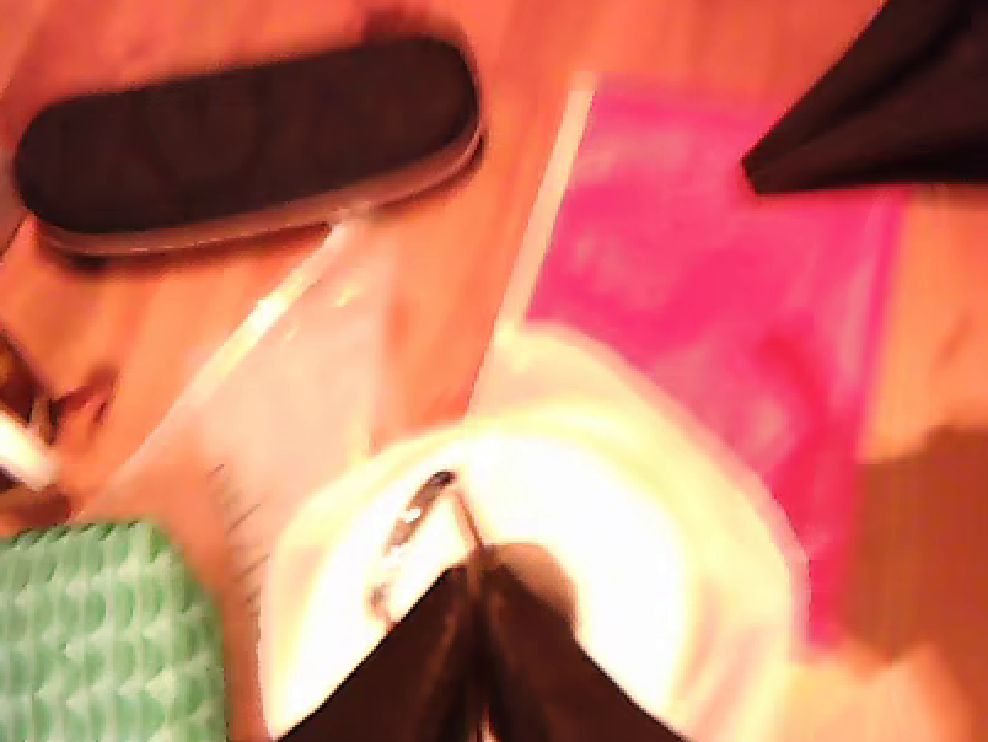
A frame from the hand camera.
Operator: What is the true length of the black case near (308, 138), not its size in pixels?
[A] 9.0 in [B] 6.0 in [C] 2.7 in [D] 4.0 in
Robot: A
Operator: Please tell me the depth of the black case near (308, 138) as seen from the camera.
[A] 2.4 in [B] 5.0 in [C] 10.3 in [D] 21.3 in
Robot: D
